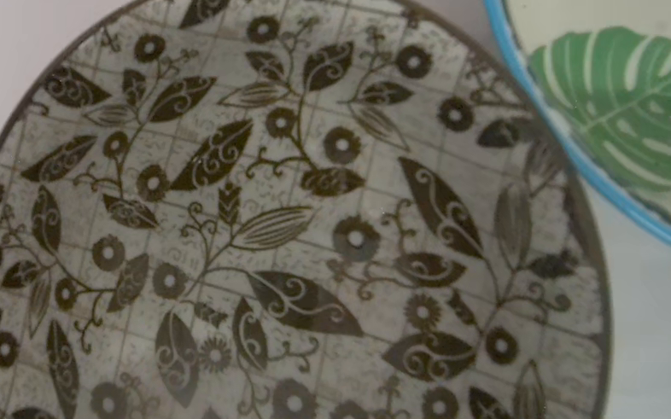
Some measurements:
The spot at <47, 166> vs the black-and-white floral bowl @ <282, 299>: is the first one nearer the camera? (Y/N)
Y.
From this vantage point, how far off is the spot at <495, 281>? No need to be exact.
14cm.
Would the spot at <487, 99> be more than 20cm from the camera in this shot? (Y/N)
N.
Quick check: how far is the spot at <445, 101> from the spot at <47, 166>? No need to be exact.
8cm.
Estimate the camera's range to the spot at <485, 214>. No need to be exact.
13cm.
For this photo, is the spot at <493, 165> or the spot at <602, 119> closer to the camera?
The spot at <493, 165>.
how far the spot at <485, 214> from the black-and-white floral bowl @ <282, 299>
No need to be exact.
5cm.
